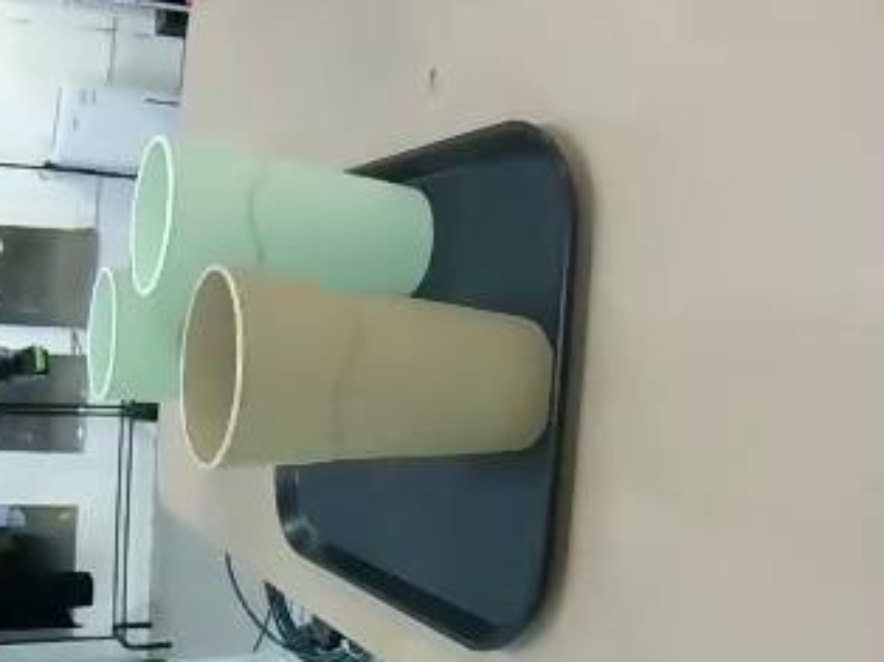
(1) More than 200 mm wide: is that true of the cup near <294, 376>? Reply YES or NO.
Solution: NO
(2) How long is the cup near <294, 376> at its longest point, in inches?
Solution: 6.7 in
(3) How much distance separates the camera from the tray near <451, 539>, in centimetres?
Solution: 54.6 cm
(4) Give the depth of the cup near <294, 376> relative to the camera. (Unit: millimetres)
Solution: 400 mm
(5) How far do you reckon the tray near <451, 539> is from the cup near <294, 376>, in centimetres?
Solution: 17.9 cm
